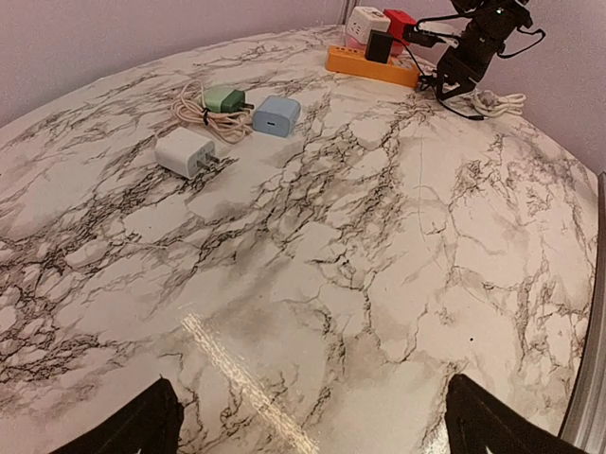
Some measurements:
If the white charger at 184,151 tows the blue charger at 276,115 behind it, which way is the pair heading in the image, left or right?
Answer: left
Which of the white charger at 184,151 or the blue charger at 276,115 could be slid left, as the camera sees it, without getting any closer to the other?
Answer: the white charger
